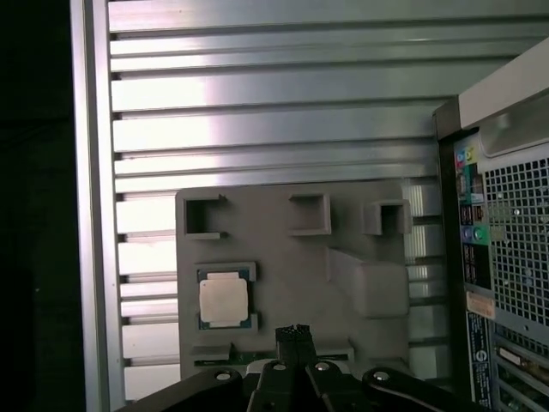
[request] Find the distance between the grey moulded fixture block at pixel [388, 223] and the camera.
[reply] ~31.5 cm
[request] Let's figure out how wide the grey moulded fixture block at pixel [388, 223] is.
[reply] ~4.3 cm
